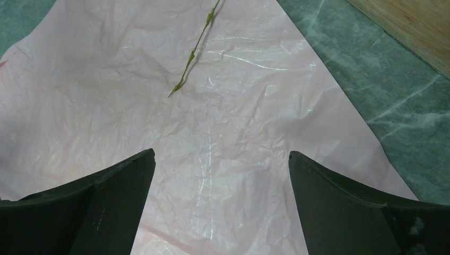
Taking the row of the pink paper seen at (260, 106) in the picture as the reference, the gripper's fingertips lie below it.
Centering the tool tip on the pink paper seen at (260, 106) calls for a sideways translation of 4.1 cm right.
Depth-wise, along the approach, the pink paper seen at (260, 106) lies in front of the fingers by 10.8 cm.
